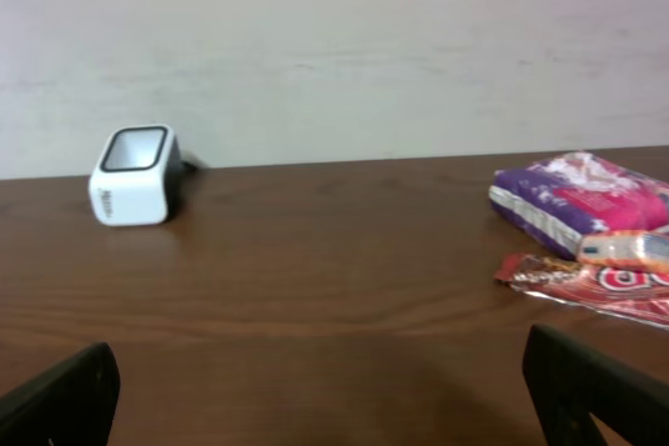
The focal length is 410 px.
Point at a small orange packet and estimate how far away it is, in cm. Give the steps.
Pixel: (645, 250)
Edges: (640, 269), (645, 232)
Span in the image = √((645 - 640)² + (269 - 232)²) = 37 px
Actual span ≈ 3.1 cm
Distance from the camera = focal length × actual span / span in the image = 410 × 3.1 / 37 = 34.4 cm
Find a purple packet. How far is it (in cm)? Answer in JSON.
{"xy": [589, 199], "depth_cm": 36.6}
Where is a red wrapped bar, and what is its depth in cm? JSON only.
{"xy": [613, 281], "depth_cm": 32.0}
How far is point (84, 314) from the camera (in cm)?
36.0
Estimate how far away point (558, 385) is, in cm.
8.3
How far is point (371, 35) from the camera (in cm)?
52.3
